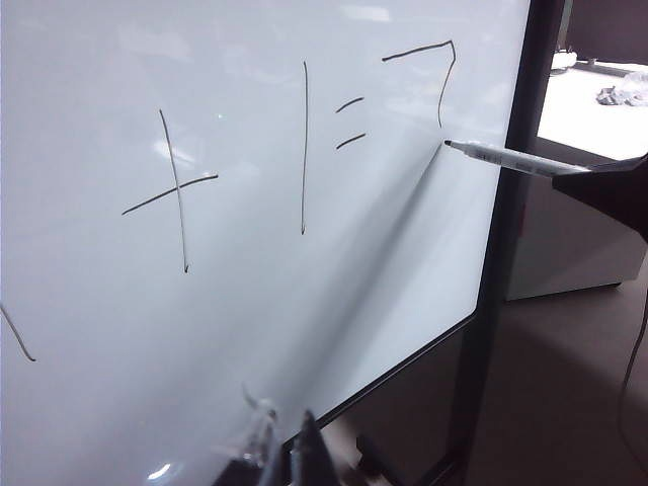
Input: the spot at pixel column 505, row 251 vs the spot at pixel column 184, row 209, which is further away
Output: spot at pixel column 505, row 251
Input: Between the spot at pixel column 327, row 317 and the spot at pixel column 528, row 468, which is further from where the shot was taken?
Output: spot at pixel column 528, row 468
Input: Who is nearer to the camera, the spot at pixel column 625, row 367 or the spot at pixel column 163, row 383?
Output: spot at pixel column 163, row 383
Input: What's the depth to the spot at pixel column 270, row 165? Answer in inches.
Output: 12.5
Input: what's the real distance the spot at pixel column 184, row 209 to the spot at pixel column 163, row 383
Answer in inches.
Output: 5.2
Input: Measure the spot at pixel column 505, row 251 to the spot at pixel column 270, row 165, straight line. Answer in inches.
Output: 14.6
